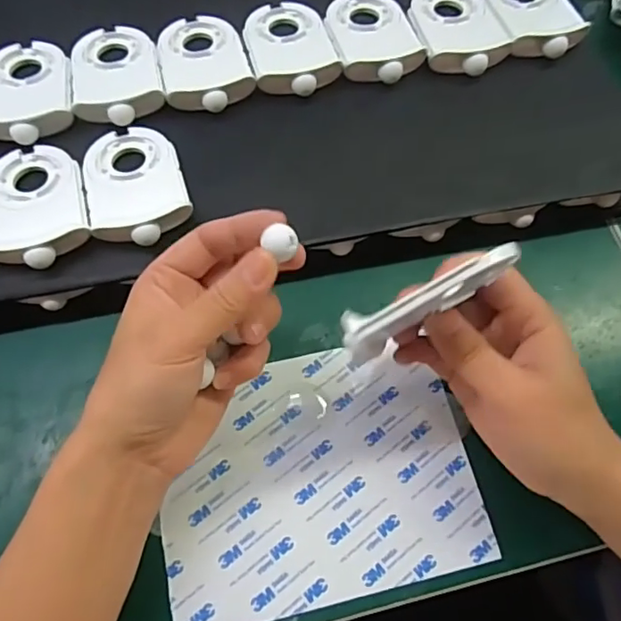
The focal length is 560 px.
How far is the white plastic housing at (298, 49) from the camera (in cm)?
38.0
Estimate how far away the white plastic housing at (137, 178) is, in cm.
34.0
